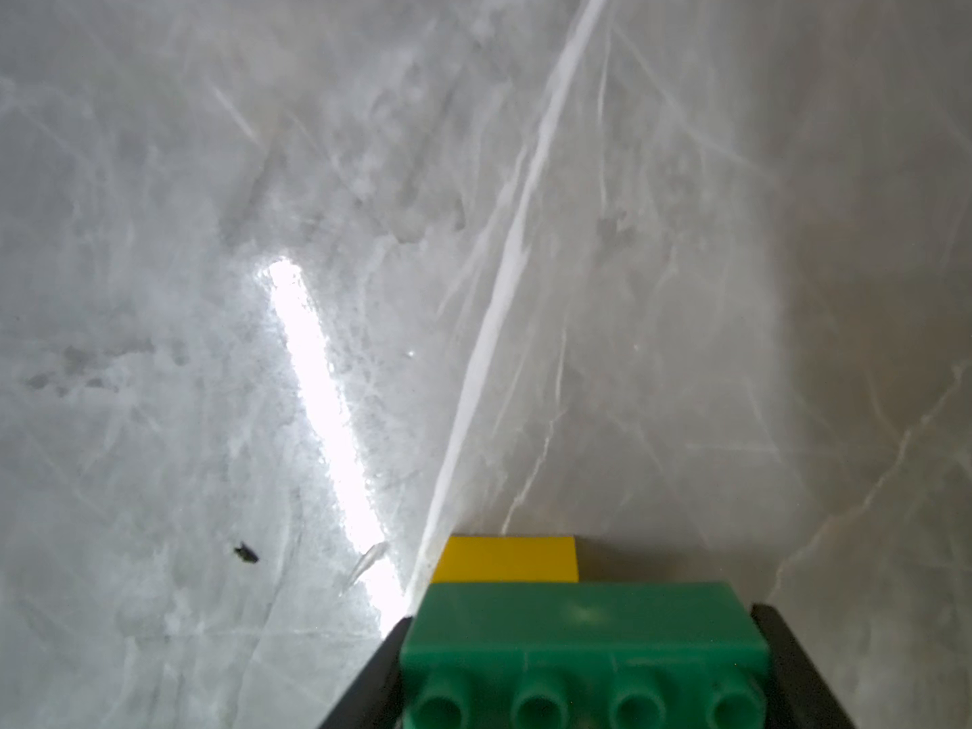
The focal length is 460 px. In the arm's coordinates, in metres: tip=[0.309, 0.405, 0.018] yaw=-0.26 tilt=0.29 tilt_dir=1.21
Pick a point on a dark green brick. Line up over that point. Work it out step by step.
Dark green brick: pixel (584, 659)
Spot straight below the gripper: (556, 645)
Gap right in the picture ≈ 0.004 m
Gap up in the picture ≈ 0.013 m, after correcting for the viewing angle (in raw pixels, the point is below the landing spot)
Picture right, in the arm's axes = (cos(yaw), sin(yaw)) = (cos(-0.26), sin(-0.26)) = (0.966, -0.257)
Picture up, in the arm's axes = (-sin(yaw), cos(yaw)) = (0.257, 0.966)
Move = gap right × picture right + gap up × picture up = 0.004 × (0.966, -0.257) + 0.013 × (0.257, 0.966) = (0.007, 0.012) m
New position = tip + move = (0.309, 0.405) + (0.007, 0.012) = (0.316, 0.417) m
Distance to move = √(0.007² + 0.012²) = 0.014 m
Lined up before moving (within 0.02 m)? 0.014 < 0.02, so yes
